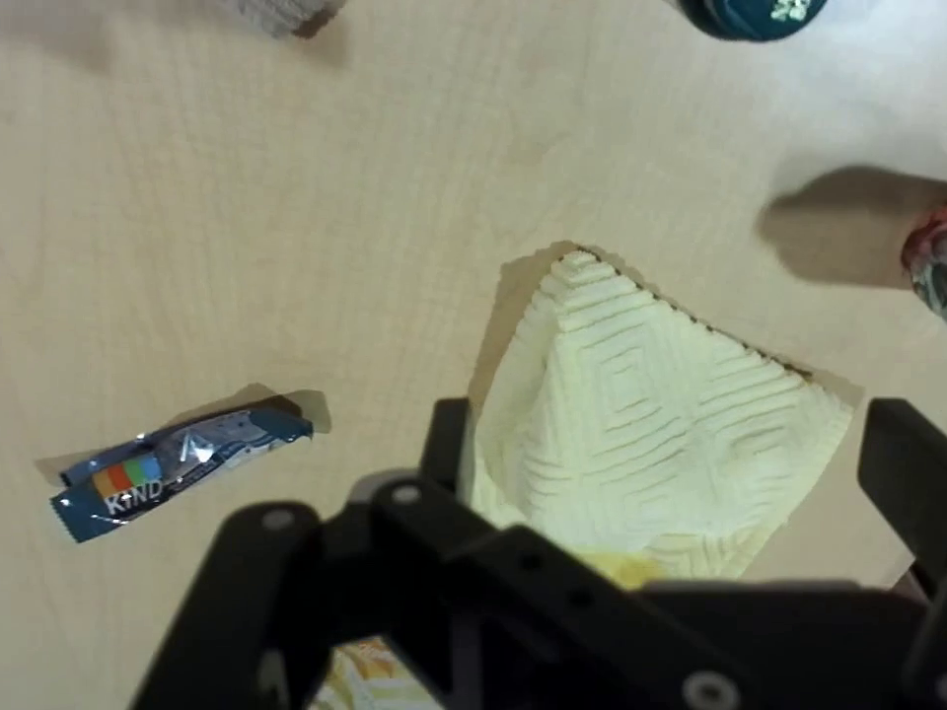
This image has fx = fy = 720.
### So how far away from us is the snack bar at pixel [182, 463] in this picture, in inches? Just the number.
17.2

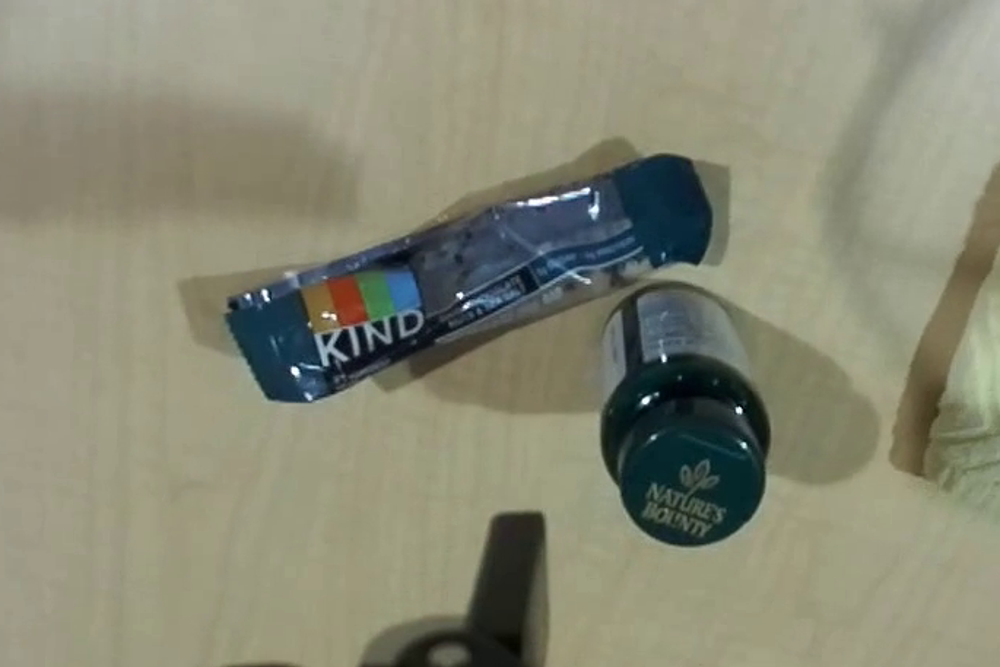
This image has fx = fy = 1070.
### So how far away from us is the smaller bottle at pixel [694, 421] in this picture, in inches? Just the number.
11.1

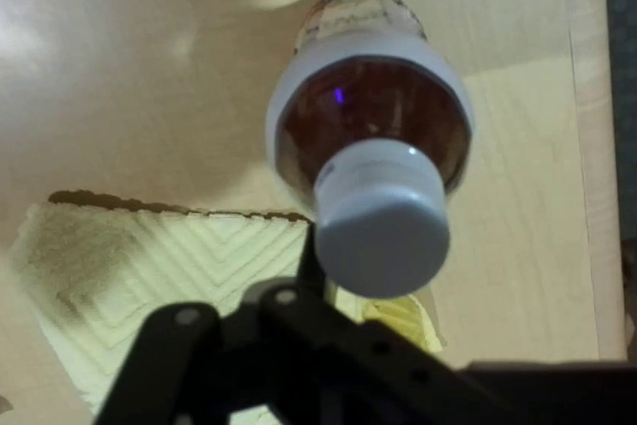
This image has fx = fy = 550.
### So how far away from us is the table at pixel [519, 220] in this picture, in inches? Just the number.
14.5

